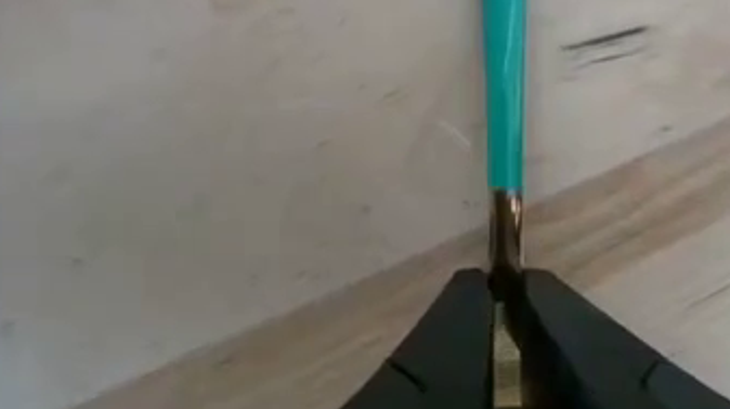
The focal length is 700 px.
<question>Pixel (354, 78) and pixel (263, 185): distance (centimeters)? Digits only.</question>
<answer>2.0</answer>
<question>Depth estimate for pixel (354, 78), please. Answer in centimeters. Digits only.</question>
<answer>10.2</answer>
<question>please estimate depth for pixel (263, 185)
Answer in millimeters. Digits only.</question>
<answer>105</answer>
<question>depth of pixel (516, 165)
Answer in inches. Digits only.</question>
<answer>4.0</answer>
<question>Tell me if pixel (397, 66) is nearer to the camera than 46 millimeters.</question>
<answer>No.</answer>
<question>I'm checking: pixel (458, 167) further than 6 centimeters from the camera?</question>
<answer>Yes.</answer>
